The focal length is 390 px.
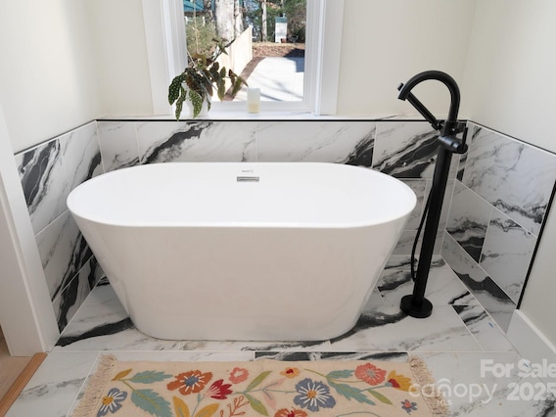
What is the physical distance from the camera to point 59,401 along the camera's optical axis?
1380mm

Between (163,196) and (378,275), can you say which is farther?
(163,196)

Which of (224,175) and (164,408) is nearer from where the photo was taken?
(164,408)

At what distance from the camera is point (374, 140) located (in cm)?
216

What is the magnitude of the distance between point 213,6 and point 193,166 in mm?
955

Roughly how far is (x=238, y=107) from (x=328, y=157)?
677 mm

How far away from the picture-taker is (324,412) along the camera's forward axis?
1.36 m

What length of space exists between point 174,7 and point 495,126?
5.90ft

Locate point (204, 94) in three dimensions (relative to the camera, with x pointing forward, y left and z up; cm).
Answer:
(210, 41, 62)

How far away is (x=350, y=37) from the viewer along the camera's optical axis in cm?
207

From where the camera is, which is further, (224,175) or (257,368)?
(224,175)

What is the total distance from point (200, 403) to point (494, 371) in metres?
1.16

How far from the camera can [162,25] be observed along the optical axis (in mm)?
2032

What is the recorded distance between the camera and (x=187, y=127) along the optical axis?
7.00ft

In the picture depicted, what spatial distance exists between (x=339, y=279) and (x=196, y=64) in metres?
1.44

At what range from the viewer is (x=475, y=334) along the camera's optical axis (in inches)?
68.8

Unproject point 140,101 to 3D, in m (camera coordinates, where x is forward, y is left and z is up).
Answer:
(2.17, 0.78, 0.61)

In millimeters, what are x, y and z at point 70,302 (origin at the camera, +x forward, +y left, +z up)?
(1805, 984, -449)

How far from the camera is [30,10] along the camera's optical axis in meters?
1.52

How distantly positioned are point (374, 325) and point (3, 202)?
1.59 metres

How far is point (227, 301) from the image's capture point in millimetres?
1564
